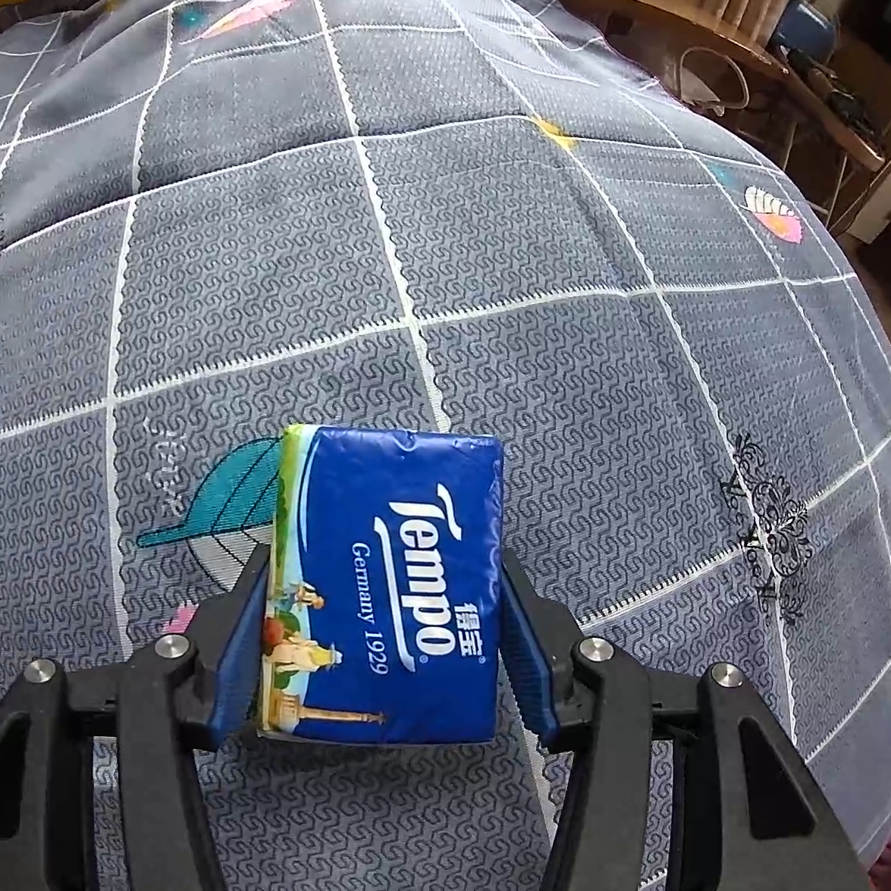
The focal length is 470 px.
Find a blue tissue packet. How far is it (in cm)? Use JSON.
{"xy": [384, 574], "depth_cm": 9.2}
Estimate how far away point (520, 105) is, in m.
0.192
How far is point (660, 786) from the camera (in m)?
0.096
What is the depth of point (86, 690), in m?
0.062
